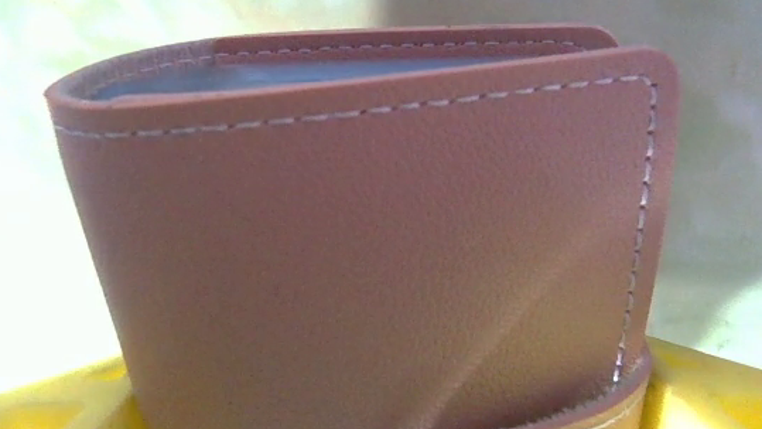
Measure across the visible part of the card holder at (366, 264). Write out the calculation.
Real size ~ 6.3 cm
Opposite edges: (94, 258), (658, 258)
Apparent size = 658 - 94 = 564 px
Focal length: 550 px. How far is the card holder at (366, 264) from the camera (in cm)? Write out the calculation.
Depth = focal length * real size / apparent size = 550 * 6.3 / 564 = 6.1 cm
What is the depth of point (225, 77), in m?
0.077
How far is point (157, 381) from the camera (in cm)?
6.2
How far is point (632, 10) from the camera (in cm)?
9.4
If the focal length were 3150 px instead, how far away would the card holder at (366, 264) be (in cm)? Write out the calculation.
Depth = focal length * real size / apparent size = 3150 * 6.3 / 564 = 35.2 cm
